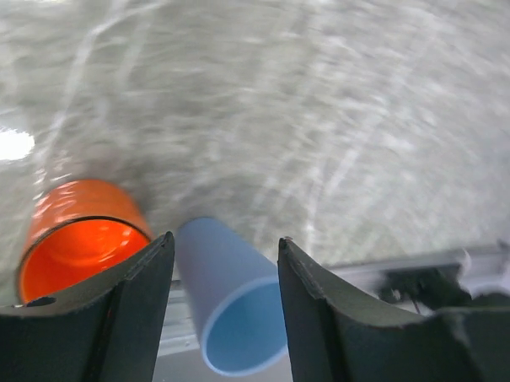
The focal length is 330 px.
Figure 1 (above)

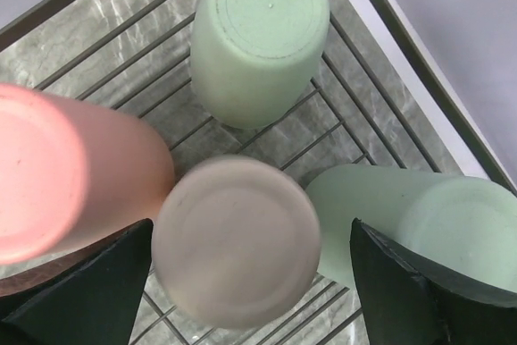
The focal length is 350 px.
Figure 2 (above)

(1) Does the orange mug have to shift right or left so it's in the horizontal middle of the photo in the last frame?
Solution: right
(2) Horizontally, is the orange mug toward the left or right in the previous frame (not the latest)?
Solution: left
